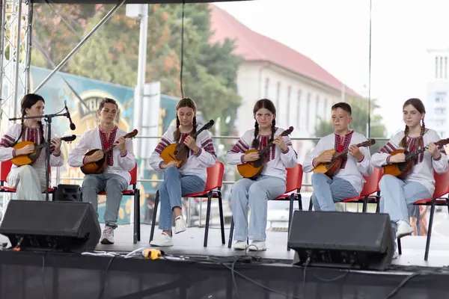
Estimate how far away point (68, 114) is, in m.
6.68
